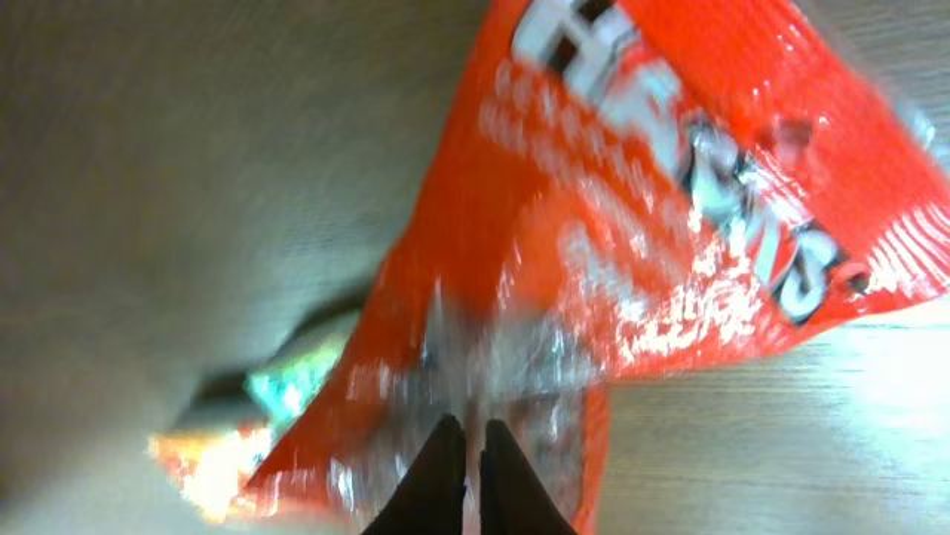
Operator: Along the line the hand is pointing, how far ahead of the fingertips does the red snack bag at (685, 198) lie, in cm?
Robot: 4.1
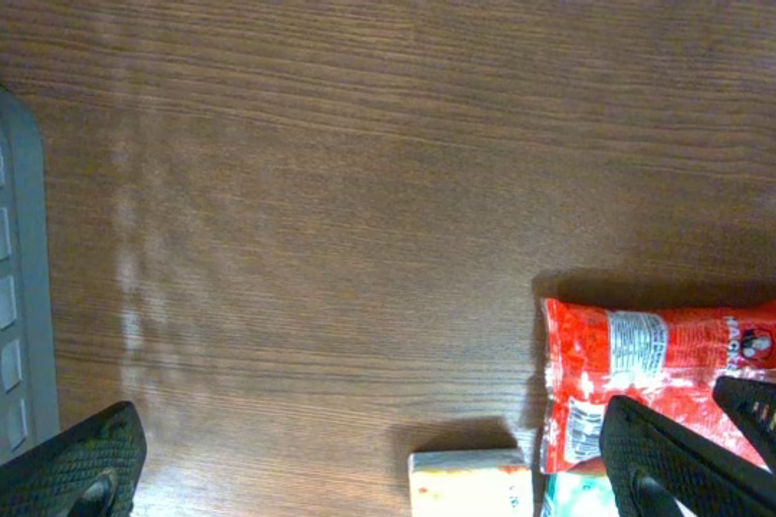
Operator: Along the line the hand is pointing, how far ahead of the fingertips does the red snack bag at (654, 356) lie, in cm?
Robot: 13.6
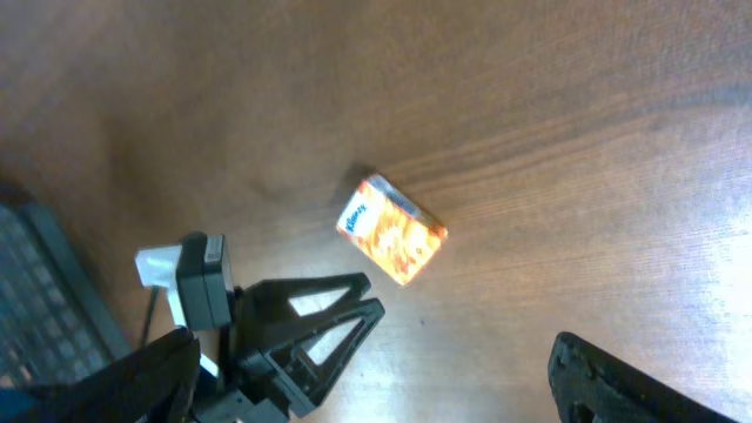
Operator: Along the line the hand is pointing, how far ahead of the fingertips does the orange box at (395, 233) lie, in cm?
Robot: 18.5
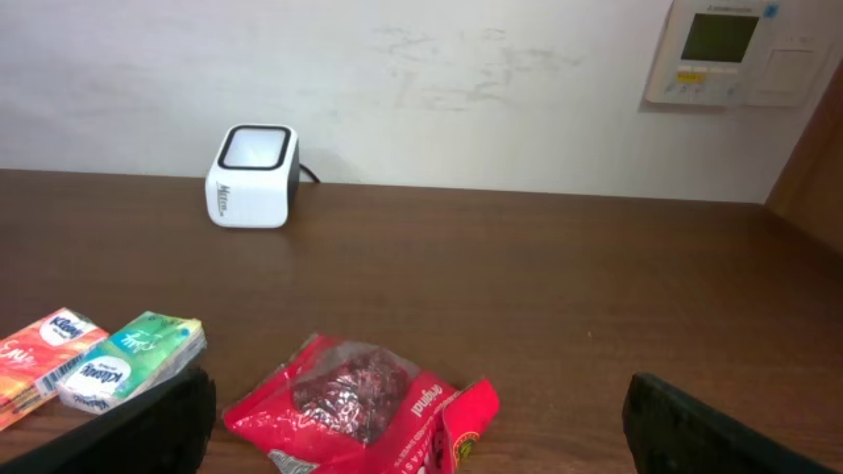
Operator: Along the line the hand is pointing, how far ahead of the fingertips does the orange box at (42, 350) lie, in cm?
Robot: 15.0
